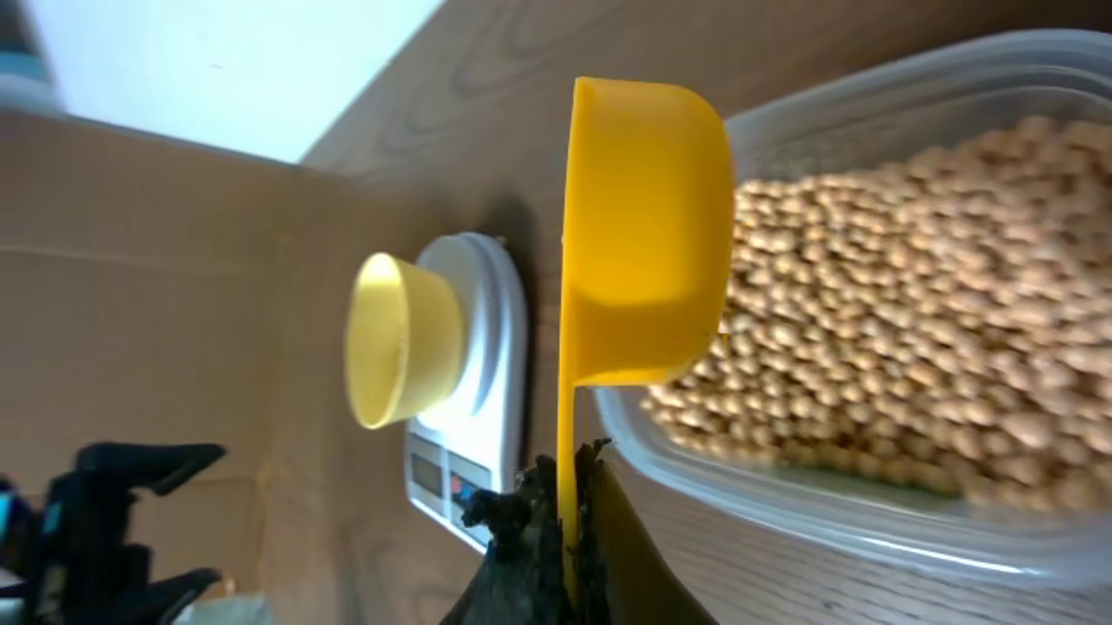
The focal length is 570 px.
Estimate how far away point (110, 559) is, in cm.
37.8
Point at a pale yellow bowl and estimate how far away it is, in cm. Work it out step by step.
Position in the image: (419, 297)
Edge pixels: (404, 263), (404, 419)
Size in the image = 419 - 263 = 156 px
Real size ~ 10.0 cm
Depth = focal length * real size / size in the image = 570 * 10.0 / 156 = 36.5 cm
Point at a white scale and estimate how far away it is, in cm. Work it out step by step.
Position in the image: (464, 433)
Edge pixels: (457, 535), (477, 236)
Size in the image = sqrt((477 - 457)**2 + (535 - 236)**2) = 300 px
Real size ~ 21.8 cm
Depth = focal length * real size / size in the image = 570 * 21.8 / 300 = 41.4 cm
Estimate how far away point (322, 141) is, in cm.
92.7
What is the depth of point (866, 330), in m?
0.162
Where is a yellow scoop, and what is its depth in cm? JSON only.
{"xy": [650, 181], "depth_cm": 9.8}
